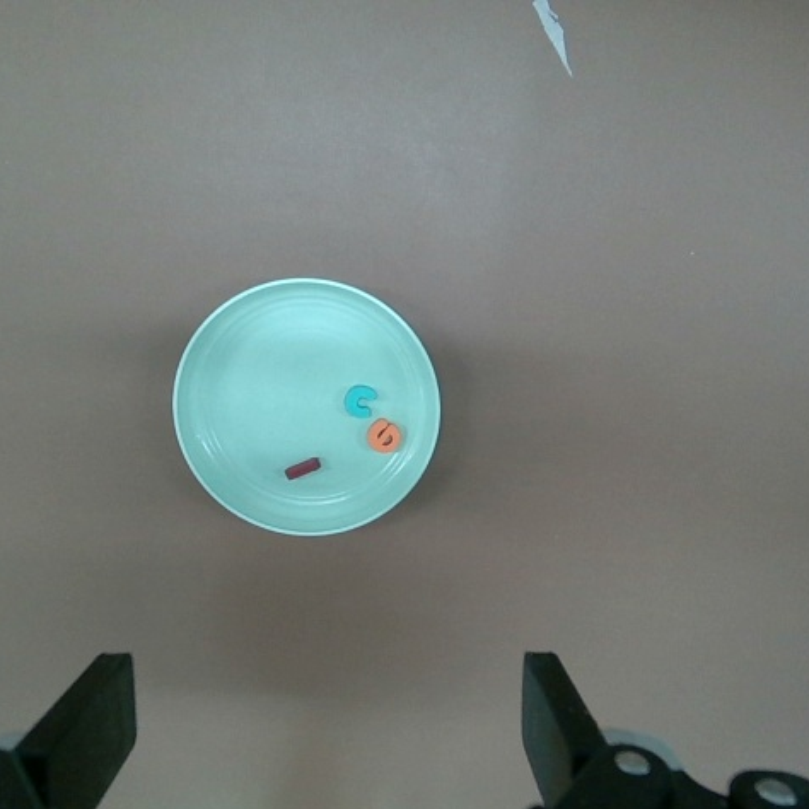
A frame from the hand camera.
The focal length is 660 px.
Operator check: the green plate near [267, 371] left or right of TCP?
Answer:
left
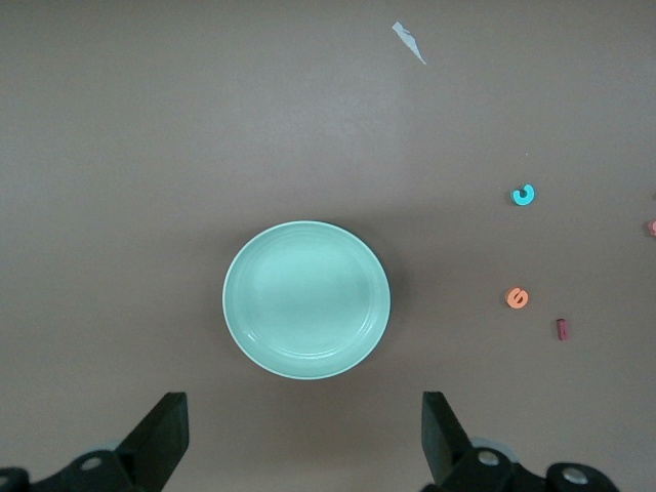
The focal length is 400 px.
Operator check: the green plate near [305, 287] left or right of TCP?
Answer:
left
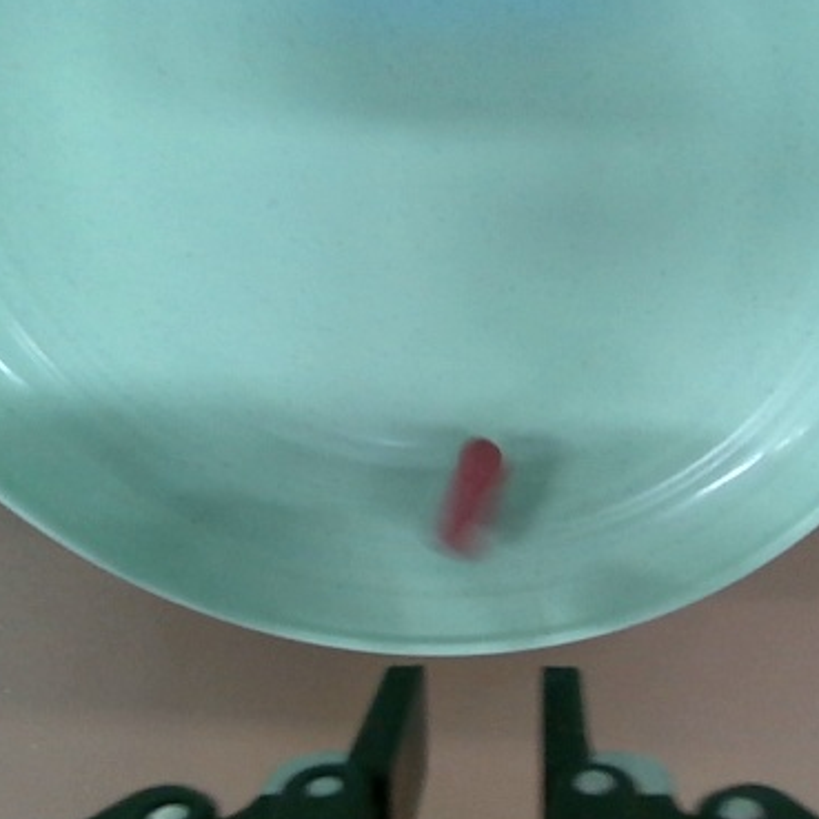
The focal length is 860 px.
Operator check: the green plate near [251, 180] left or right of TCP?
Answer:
left
